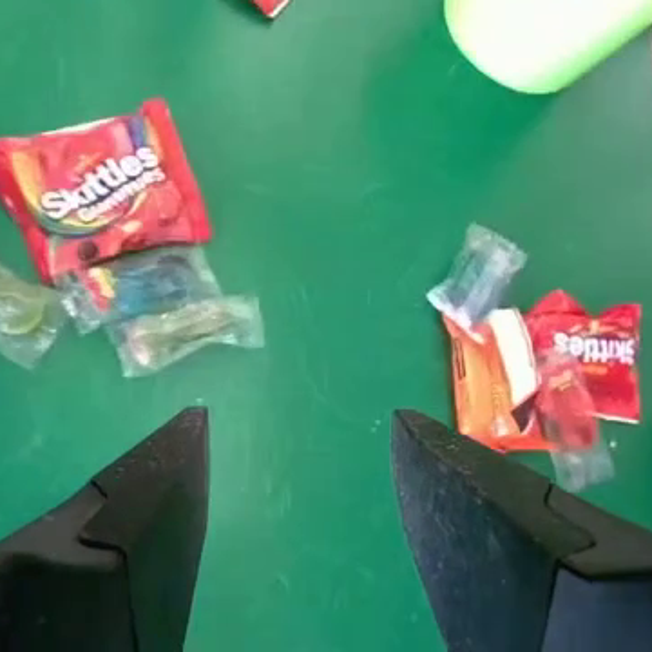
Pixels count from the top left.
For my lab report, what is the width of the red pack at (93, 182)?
around 9.0 cm
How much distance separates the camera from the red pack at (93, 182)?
around 28.5 cm
